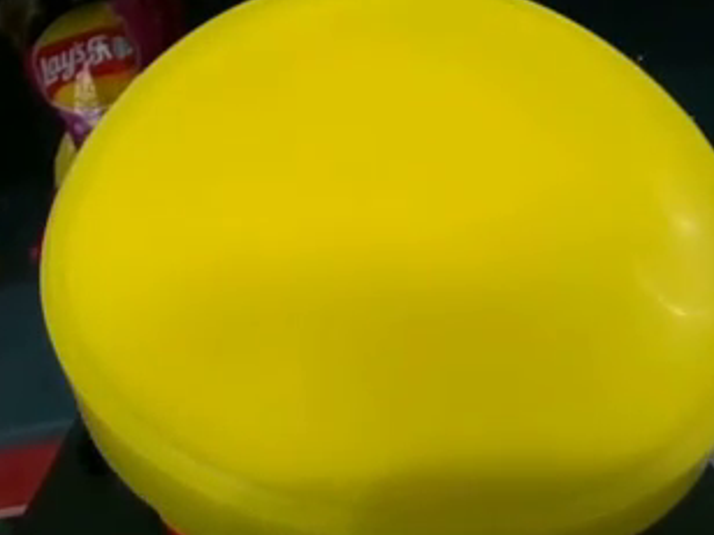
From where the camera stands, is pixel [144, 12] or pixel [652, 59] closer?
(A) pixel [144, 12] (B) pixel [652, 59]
A
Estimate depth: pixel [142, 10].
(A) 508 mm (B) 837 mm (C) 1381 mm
A
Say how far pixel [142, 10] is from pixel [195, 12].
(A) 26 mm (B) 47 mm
B
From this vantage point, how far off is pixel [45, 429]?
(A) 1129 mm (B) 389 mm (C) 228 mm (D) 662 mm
B
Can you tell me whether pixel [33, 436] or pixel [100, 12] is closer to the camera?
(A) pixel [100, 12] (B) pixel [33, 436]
B
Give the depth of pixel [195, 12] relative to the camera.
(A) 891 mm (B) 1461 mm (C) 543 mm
C
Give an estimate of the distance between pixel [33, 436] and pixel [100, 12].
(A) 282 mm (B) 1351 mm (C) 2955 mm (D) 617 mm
A
